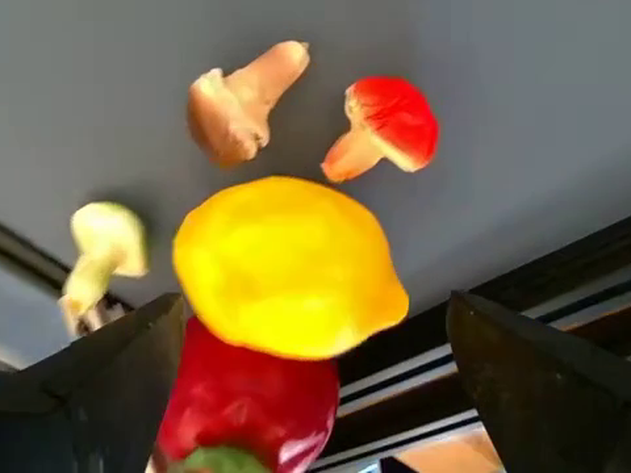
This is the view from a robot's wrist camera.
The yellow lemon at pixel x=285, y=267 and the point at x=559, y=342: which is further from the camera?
yellow lemon at pixel x=285, y=267
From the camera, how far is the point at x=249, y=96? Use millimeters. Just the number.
111
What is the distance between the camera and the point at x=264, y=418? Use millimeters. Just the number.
138
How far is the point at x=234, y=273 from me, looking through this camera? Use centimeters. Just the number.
11
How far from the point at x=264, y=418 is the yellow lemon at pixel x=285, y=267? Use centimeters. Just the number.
6
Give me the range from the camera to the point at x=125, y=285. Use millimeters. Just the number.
176
